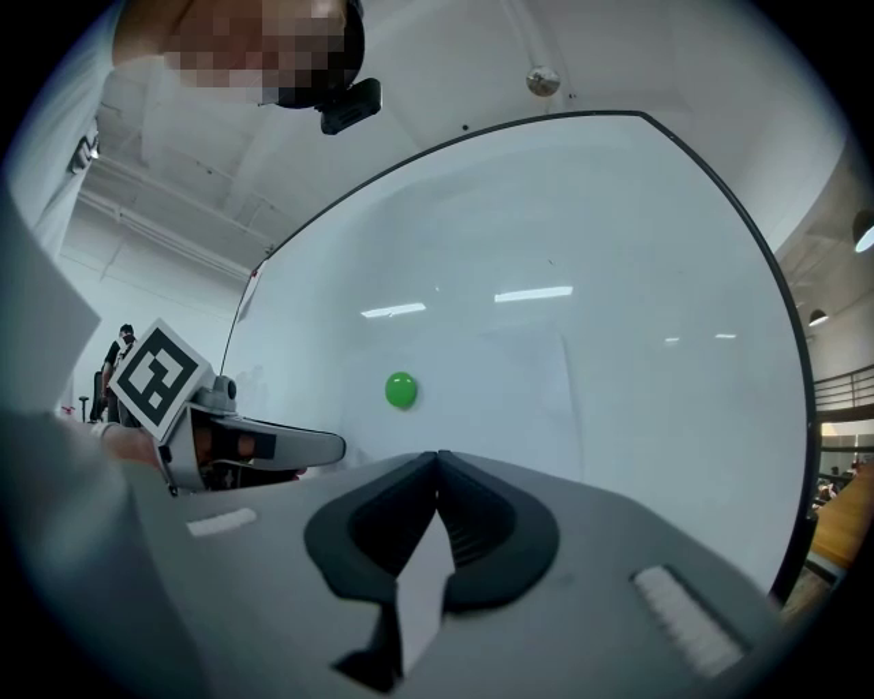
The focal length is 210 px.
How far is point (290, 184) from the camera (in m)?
1.858
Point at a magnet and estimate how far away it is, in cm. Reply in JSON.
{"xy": [400, 388], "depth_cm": 16.9}
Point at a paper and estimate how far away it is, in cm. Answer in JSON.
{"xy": [505, 397], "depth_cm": 13.9}
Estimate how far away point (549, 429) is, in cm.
12.0
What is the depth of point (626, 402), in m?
0.103
